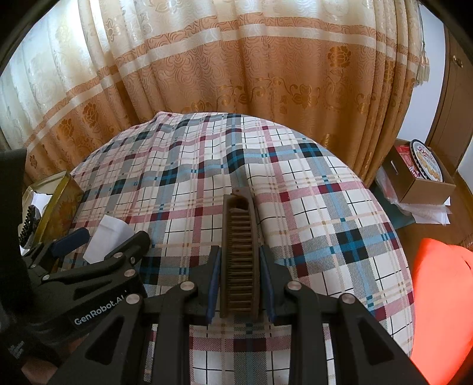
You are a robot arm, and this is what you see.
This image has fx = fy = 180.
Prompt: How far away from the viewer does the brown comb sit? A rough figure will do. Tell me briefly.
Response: 11 centimeters.

